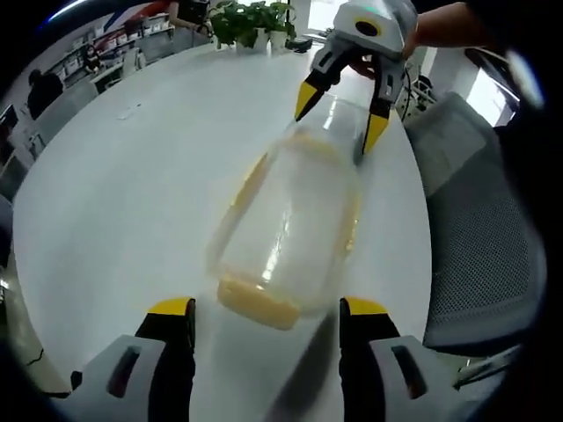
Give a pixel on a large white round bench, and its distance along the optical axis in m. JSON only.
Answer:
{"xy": [132, 176], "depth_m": 0.185}

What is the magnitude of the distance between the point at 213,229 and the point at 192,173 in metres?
0.08

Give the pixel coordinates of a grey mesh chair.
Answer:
(475,229)

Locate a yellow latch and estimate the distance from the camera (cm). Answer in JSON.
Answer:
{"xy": [259, 303], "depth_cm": 12.9}

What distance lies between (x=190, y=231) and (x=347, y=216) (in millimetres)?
150

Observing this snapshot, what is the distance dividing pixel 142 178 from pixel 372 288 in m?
0.28

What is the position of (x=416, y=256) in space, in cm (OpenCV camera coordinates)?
(15.5, 4.8, 16.0)

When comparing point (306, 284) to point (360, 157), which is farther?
point (360, 157)

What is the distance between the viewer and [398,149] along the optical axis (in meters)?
0.26

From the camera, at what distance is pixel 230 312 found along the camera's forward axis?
12.5 cm

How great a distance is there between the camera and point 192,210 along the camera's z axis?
0.17m

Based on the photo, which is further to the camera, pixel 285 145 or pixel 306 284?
pixel 285 145

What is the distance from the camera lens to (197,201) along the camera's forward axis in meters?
0.17

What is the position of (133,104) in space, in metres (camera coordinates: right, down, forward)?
(-0.364, -0.277, 0.306)

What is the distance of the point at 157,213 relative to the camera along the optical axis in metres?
0.16

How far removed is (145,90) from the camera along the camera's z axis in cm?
35.5

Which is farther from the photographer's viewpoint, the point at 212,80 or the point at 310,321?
the point at 212,80

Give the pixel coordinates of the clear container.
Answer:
[290, 220]

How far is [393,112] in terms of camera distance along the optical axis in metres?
0.36

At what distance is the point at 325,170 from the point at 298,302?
0.479ft

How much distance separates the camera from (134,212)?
0.16m
